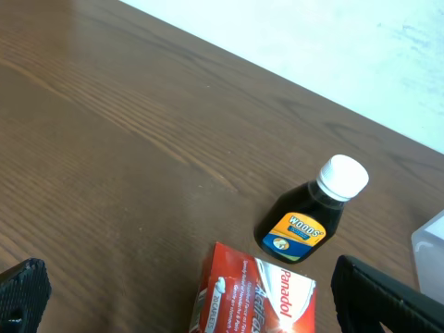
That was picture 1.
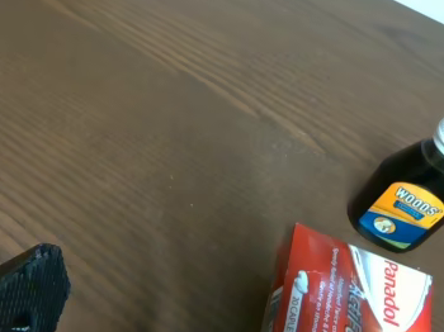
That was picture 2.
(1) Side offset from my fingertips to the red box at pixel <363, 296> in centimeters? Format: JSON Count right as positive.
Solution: {"right_cm": 5.9}
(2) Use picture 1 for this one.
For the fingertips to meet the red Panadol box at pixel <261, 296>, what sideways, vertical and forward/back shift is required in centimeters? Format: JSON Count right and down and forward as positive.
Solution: {"right_cm": 5.6, "down_cm": 10.6, "forward_cm": 8.2}
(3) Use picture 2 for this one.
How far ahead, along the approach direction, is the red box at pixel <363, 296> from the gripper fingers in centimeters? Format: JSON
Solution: {"answer_cm": 8.3}
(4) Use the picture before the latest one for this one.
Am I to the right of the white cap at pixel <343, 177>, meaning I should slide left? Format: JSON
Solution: {"answer": false}
